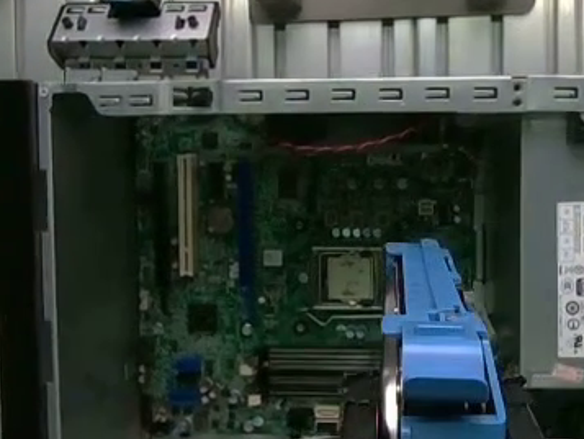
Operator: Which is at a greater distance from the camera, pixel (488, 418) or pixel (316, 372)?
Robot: Pixel (316, 372)
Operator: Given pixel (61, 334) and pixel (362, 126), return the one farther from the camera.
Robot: Pixel (362, 126)
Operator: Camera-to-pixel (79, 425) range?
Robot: About 39 centimeters
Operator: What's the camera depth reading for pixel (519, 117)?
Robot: About 31 centimeters
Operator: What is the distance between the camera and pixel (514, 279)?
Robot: About 33 centimeters
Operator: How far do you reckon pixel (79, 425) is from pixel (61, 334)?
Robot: About 7 centimeters
